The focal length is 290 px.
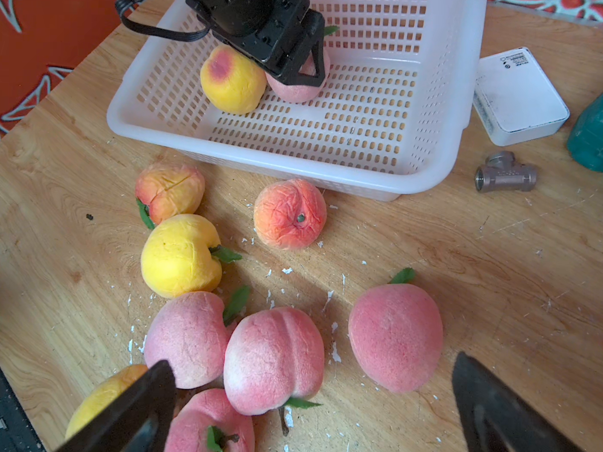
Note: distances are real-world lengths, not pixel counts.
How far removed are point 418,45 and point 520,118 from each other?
14.7 cm

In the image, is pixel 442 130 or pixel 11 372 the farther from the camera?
pixel 11 372

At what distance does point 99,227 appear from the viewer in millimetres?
398

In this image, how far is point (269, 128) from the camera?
0.381 meters

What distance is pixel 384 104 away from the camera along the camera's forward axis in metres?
0.350

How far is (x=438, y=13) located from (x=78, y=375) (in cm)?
54.6

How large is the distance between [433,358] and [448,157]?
0.137 m

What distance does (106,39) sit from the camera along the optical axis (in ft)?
1.854

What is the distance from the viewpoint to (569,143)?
27.5 centimetres

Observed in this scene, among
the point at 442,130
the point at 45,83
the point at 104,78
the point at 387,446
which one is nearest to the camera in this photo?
the point at 442,130

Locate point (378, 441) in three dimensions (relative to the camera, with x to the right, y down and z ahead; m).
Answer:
(0.065, 0.166, 0.244)

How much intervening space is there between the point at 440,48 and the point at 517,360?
12.08 inches

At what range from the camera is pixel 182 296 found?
0.267m

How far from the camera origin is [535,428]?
0.209ft

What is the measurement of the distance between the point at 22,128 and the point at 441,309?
710mm

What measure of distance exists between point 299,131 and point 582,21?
15.21 inches

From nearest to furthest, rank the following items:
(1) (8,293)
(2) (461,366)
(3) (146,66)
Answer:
(2) (461,366)
(3) (146,66)
(1) (8,293)

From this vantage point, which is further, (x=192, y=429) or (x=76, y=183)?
(x=76, y=183)

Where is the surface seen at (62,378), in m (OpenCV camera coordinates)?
(-0.258, 0.153, 0.333)

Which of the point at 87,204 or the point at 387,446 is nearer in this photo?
the point at 387,446

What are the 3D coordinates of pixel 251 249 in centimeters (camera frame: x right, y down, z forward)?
(-5.6, 2.4, 33.4)

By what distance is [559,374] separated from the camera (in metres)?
0.228

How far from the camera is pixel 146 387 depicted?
8.7cm
